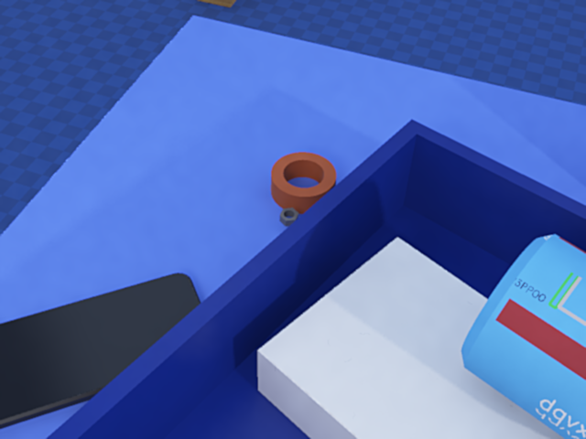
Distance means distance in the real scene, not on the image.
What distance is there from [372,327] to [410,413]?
5.9 cm

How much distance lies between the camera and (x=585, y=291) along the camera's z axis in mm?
358

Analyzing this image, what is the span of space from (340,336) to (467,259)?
0.15 metres

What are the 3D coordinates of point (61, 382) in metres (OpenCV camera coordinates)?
(-0.143, 0.101, 0.464)

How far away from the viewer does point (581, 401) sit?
34.9cm

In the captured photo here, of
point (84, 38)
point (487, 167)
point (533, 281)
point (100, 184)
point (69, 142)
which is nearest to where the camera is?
point (533, 281)

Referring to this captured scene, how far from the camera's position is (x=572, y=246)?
0.39 metres

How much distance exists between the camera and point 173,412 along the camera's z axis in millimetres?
438

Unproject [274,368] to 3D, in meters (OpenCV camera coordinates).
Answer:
(-0.011, 0.086, 0.432)

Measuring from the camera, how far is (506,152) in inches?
25.02

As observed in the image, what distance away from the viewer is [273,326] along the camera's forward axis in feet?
1.63

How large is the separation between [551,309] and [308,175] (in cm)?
28.3

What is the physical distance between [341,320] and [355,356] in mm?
26

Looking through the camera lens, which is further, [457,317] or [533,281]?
[457,317]

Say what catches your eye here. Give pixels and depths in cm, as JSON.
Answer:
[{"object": "nut", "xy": [288, 213], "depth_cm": 57.5}]

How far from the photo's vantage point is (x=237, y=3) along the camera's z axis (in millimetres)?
2243

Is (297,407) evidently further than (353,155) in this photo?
No

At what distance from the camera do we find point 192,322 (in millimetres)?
416
